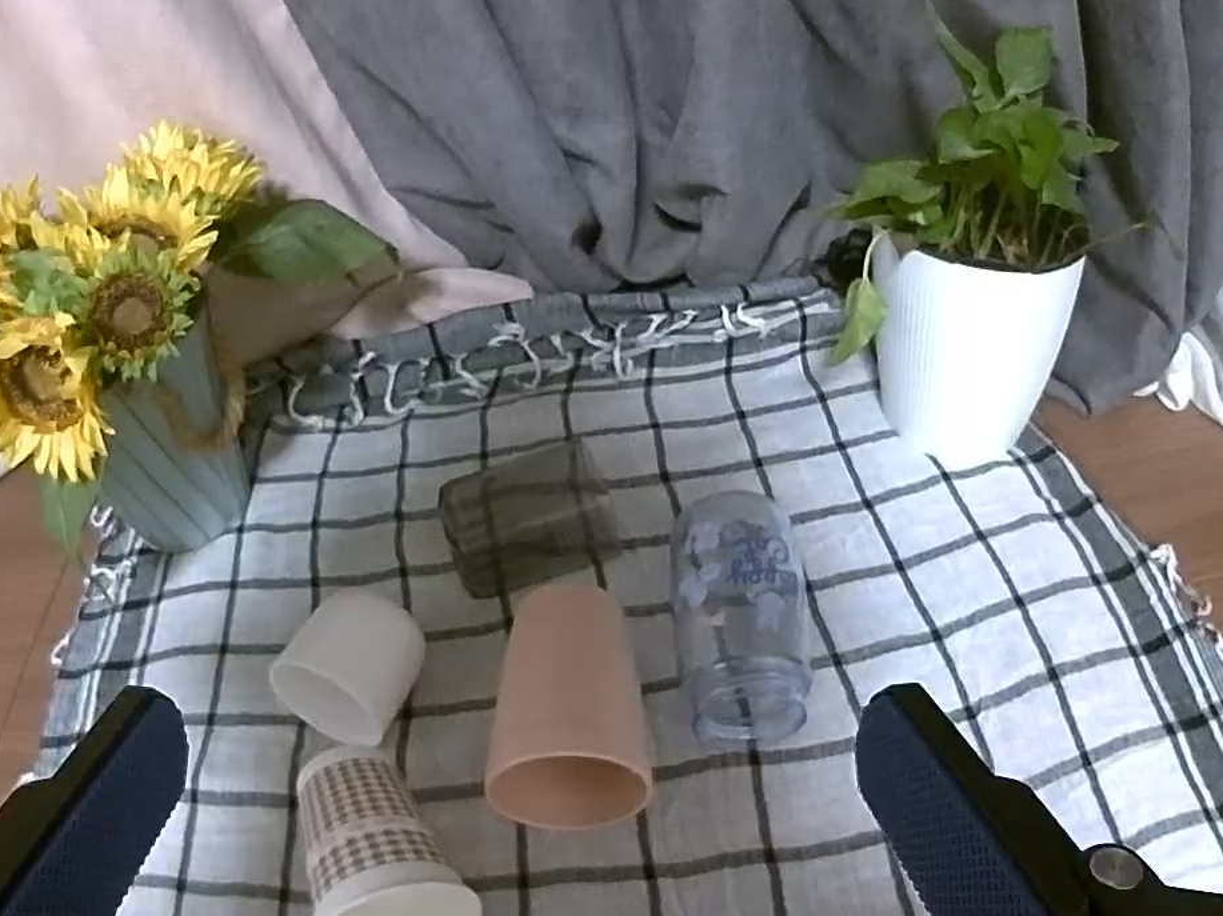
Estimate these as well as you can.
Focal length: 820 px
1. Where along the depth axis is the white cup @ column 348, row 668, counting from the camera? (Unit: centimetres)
Estimated at 39.3 centimetres.
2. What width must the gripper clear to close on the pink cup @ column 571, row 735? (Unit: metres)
It's about 0.066 metres across.
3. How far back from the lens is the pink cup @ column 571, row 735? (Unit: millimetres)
Close to 335 millimetres.
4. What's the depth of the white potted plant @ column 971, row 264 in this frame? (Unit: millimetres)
Maybe 398 millimetres.
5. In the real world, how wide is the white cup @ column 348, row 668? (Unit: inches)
Around 2.6 inches, I'd say.
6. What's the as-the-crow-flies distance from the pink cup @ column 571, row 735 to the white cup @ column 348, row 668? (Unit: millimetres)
Just about 122 millimetres.
